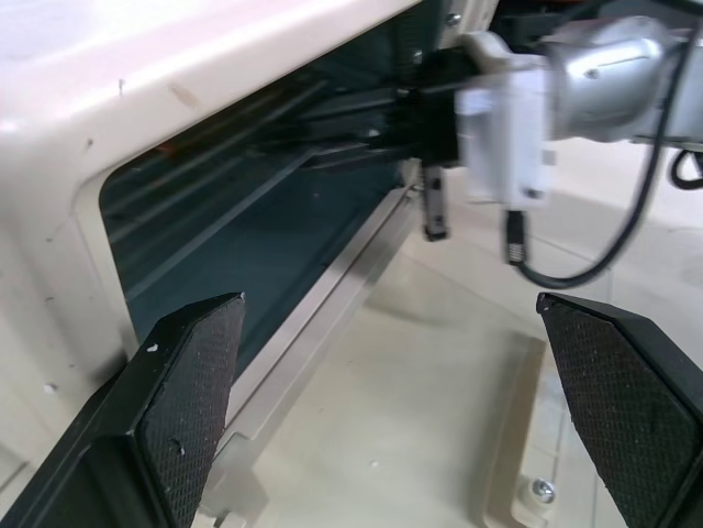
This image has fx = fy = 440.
**Question:** Looking at this photo, what's the depth of point column 579, row 122 in millimeters? Format: JSON
**Answer:** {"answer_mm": 202}

**Question:** From the camera, how far is point column 461, row 486 in millimeters? Format: JSON
**Answer:** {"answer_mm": 209}

**Question:** What distance is point column 26, row 59 from the camera at in millimeters? Format: JSON
**Answer:** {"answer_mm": 60}

**Question:** Can you tell how far point column 500, row 132 is from the camera in millimeters? Format: JSON
**Answer:** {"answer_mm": 144}

**Question:** closest to cam between point column 48, row 212 and point column 403, row 246? Format: JSON
**Answer:** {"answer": "point column 48, row 212"}

**Question:** Depth estimate for point column 346, row 386, please. I need it in millimeters. Format: JSON
**Answer:** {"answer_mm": 230}

